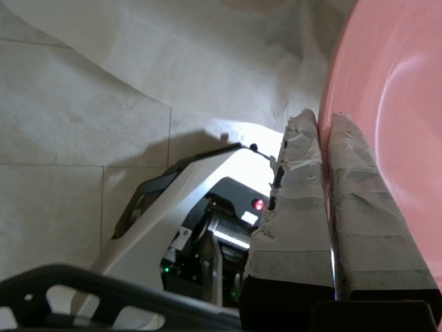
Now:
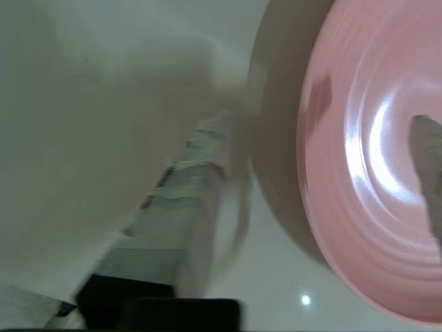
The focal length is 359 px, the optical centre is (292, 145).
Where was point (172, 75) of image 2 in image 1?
out of view
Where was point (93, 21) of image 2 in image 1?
out of view
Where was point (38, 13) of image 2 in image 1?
out of view
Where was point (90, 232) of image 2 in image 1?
out of view
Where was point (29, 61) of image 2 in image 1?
out of view
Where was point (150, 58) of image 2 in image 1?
out of view
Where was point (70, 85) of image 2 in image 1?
out of view
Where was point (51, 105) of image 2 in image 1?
out of view
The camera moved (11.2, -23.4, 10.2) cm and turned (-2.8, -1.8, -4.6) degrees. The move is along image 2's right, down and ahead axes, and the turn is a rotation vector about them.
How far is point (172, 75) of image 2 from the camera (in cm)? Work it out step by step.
Same point in image 1: out of view, so can't triangulate
Depth by eye ~ 14.2 cm
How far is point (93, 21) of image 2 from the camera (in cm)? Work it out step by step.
Same point in image 1: out of view, so can't triangulate
Depth by eye ~ 12.9 cm
